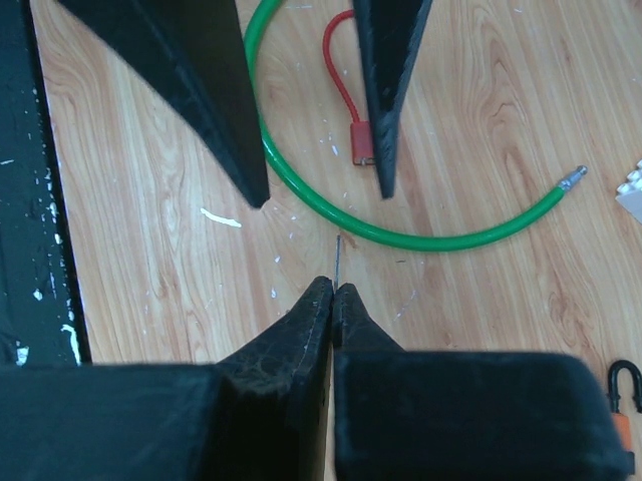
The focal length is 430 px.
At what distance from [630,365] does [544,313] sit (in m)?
0.081

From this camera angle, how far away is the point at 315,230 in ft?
1.125

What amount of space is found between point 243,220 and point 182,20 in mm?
244

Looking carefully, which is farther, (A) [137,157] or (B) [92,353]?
(A) [137,157]

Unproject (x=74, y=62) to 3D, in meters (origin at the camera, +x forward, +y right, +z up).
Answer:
(0.356, -0.196, 0.143)

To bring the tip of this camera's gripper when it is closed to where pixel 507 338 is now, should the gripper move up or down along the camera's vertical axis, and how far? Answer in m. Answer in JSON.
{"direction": "down", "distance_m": 0.062}

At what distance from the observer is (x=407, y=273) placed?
341 millimetres

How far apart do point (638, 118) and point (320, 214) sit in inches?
12.02

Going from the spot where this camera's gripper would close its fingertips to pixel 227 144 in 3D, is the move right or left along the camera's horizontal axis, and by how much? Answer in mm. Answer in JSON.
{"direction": "left", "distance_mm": 32}

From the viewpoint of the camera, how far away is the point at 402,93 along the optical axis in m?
0.113

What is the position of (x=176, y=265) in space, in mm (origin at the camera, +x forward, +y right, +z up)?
(335, -109, -19)

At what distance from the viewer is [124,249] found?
335 mm

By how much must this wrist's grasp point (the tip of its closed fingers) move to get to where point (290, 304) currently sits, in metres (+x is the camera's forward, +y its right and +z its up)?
(0.185, -0.028, -0.032)

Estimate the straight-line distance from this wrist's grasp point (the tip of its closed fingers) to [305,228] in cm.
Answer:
19.6

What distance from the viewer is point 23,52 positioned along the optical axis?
354mm

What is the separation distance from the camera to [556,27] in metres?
0.380

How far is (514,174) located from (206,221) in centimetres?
25.8

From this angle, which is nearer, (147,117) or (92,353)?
(92,353)

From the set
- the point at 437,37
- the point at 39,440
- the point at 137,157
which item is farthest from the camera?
the point at 437,37

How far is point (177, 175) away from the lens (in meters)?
0.345

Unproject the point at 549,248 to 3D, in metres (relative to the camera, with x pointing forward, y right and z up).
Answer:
(0.349, 0.193, -0.006)

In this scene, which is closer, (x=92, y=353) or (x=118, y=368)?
(x=118, y=368)

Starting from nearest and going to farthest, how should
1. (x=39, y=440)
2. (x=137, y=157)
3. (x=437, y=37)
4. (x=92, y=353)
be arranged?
(x=39, y=440) < (x=92, y=353) < (x=137, y=157) < (x=437, y=37)

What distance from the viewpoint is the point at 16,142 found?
1.128ft

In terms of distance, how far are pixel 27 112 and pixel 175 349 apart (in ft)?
0.712

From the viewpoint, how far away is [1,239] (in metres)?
0.333

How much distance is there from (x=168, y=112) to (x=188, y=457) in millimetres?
358
